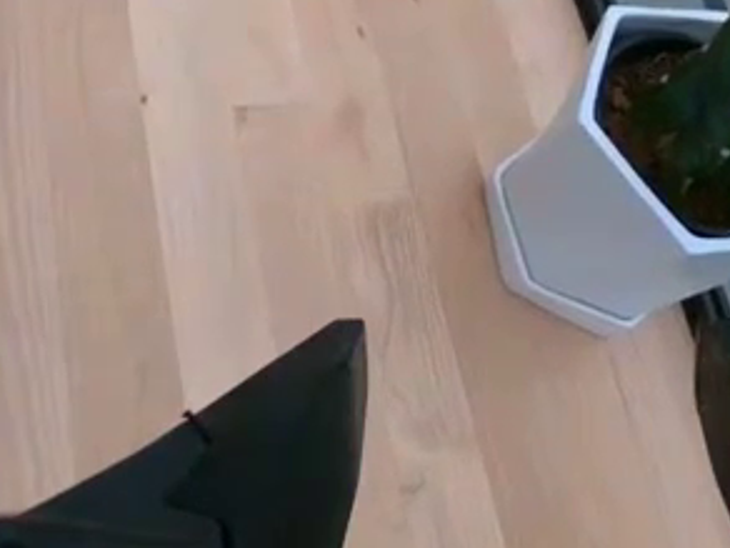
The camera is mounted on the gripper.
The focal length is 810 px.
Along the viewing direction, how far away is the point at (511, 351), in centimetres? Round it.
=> Approx. 45 centimetres.
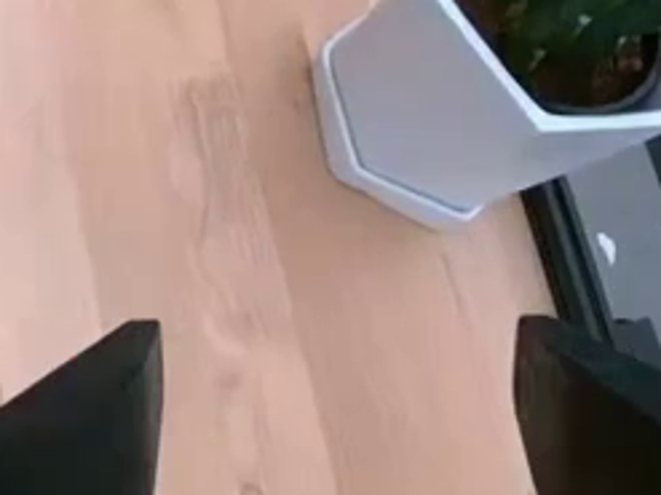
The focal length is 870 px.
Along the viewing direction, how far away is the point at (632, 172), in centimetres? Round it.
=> Approx. 178 centimetres.
